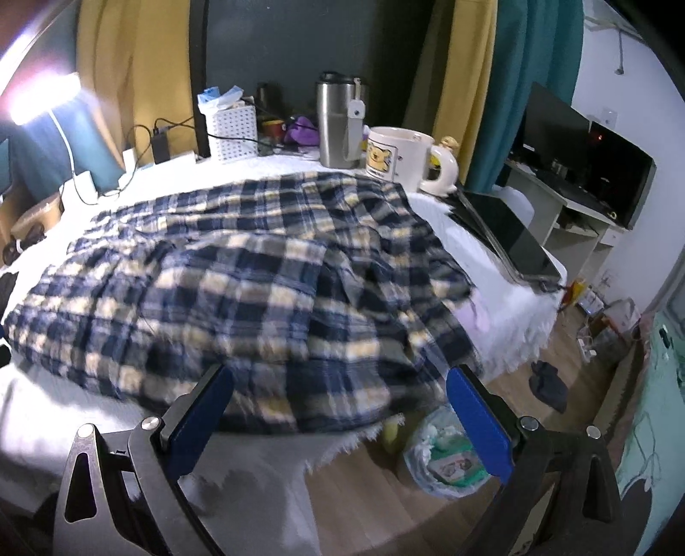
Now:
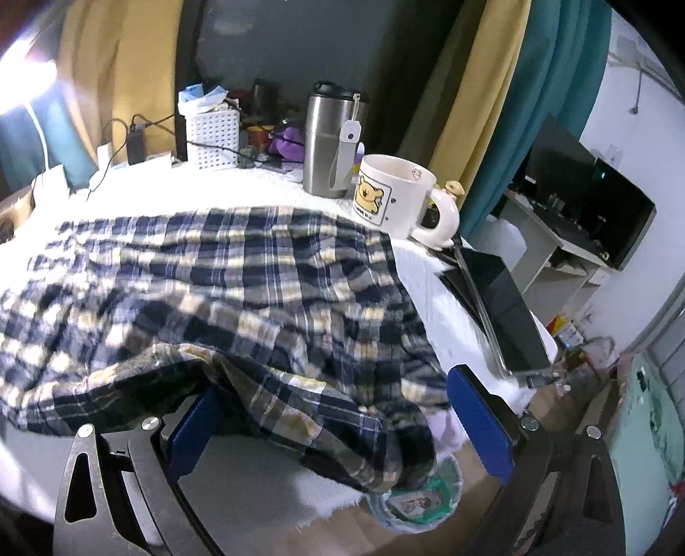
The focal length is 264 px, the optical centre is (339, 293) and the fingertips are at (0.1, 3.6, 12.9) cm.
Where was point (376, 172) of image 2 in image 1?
[382, 136]
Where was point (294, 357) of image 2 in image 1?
[342, 267]
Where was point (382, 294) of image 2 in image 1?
[401, 220]
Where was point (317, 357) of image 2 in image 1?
[358, 268]
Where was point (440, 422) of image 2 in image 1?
[467, 311]
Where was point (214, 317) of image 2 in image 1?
[262, 247]
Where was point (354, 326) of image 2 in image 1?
[387, 243]
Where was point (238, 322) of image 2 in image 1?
[286, 248]
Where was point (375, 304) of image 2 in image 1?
[399, 225]
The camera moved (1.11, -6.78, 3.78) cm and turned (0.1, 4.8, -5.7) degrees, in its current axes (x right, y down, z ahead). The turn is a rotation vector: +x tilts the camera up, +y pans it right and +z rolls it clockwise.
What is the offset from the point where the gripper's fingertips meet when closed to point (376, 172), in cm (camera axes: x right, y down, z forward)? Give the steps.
Match in image 1: (382, 136)
Lens distortion: too large to triangulate
Depth by eye ≈ 27.3 cm
Right of the camera ≈ 4.1 cm
Down from the camera ≈ -13.7 cm
From the fingertips = (right, down, depth) - fingertips = (4.1, -13.7, 27.3) - (0.1, 3.6, 12.9) = (4.0, -17.3, 14.4) cm
Between the fingers? no
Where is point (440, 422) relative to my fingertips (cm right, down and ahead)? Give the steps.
Match in image 1: (467, 311)
Lens distortion: too large to triangulate
Depth by eye ≈ 15.6 cm
Right of the camera ≈ 6.9 cm
Down from the camera ≈ 8.9 cm
From the fingertips = (right, down, depth) - fingertips = (6.9, 8.9, 15.6) - (0.1, 3.6, 12.9) = (6.8, 5.3, 2.7) cm
Between the fingers? no
